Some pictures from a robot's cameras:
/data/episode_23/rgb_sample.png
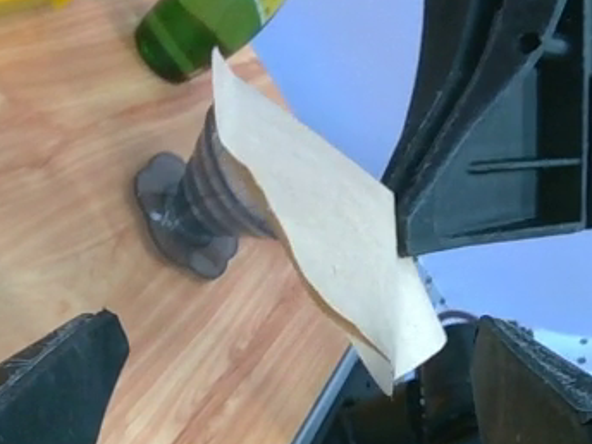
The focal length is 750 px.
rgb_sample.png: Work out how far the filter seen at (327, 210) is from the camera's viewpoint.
187 mm

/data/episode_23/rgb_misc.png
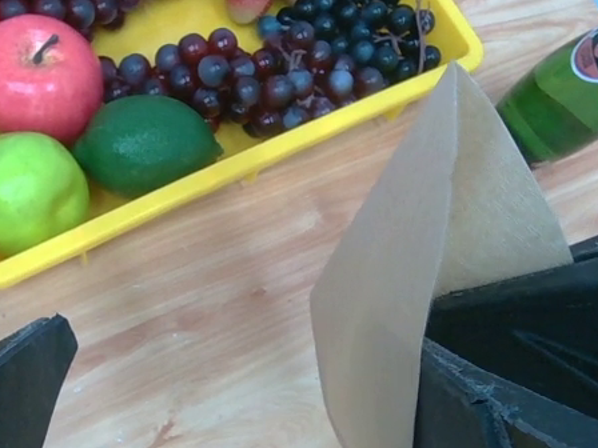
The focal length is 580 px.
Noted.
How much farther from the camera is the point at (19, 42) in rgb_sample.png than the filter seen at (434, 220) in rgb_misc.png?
356 mm

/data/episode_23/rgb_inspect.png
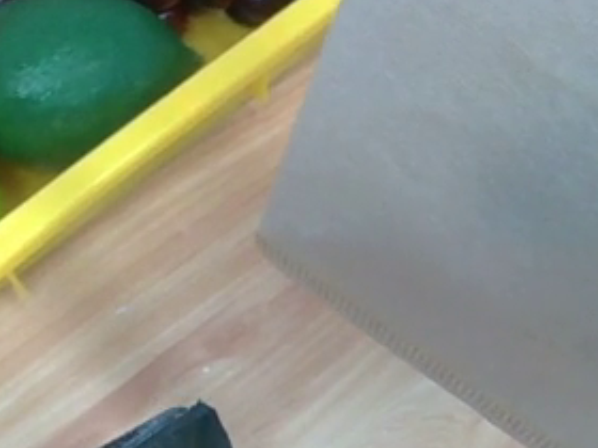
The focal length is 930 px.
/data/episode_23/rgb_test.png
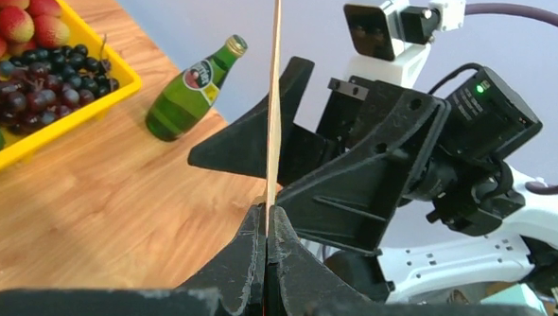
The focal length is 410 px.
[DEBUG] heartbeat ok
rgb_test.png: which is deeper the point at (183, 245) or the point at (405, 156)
the point at (183, 245)

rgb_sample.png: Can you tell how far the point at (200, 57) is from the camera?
580 mm

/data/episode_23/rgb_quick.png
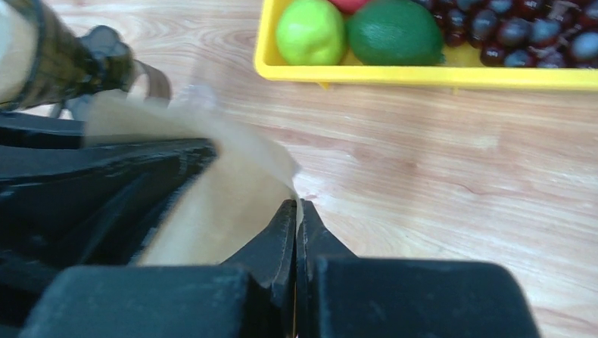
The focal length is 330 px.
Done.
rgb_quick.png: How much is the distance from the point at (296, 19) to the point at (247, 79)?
124 mm

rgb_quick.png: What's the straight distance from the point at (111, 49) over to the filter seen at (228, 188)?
212 mm

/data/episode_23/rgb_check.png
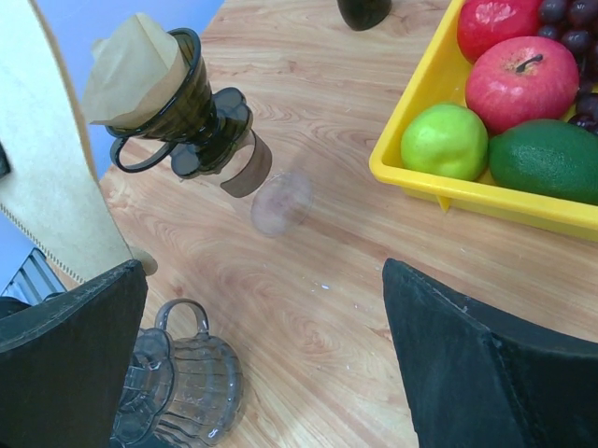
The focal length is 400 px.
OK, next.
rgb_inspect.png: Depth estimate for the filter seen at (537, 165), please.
145 mm

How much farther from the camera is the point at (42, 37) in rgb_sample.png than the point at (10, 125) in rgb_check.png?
366 mm

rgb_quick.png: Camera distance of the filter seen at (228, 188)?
169 mm

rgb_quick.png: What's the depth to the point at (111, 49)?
287 mm

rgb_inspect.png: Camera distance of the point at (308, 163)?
179 mm

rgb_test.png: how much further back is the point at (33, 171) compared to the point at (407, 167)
184 mm

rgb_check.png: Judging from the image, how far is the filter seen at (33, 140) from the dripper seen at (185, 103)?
174 mm

